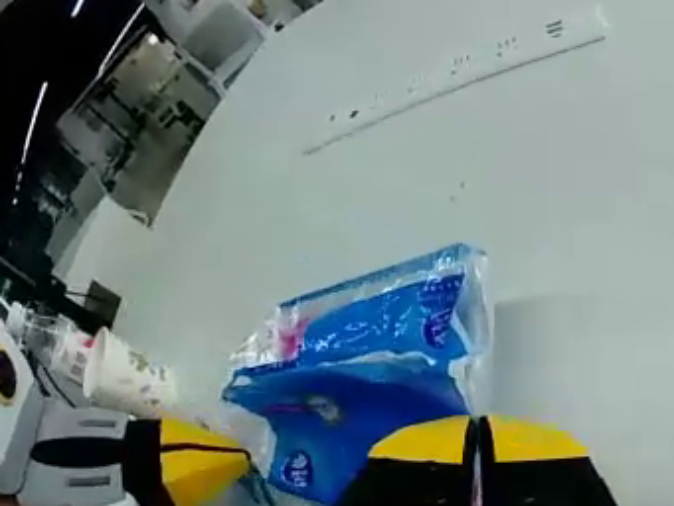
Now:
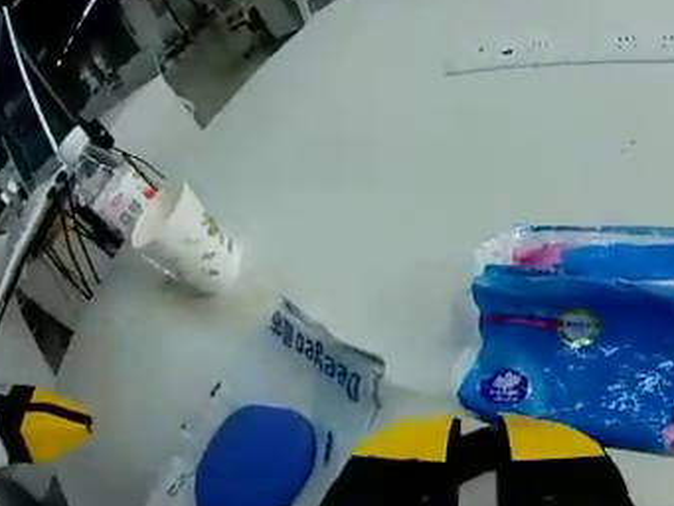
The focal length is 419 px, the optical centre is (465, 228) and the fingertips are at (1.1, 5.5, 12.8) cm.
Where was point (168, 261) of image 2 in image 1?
[115, 402]
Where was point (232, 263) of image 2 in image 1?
[169, 388]
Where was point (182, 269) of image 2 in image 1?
[129, 406]
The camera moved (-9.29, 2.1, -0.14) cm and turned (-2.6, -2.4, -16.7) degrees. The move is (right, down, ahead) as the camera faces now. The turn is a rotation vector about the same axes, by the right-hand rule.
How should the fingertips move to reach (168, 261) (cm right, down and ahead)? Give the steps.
Same point in image 1: (115, 402)
Lens distortion: too large to triangulate
Estimated depth: about 25.6 cm
Right of the camera: about -22.3 cm
Down from the camera: about 2.5 cm
From the fingertips = (right, down, depth) - fingertips = (-22.3, 2.5, 25.6) - (1.1, 5.5, 12.8) = (-23.4, -3.0, 12.8) cm
Is that point where the fingertips would close? no
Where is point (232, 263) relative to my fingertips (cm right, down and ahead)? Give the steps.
Same point in image 1: (169, 388)
Lens distortion: too large to triangulate
Estimated depth: about 30.2 cm
Right of the camera: about -19.0 cm
Down from the camera: about 2.9 cm
From the fingertips = (right, down, depth) - fingertips = (-19.0, 2.9, 30.2) - (1.1, 5.5, 12.8) = (-20.1, -2.6, 17.4) cm
Is that point where the fingertips would close? no
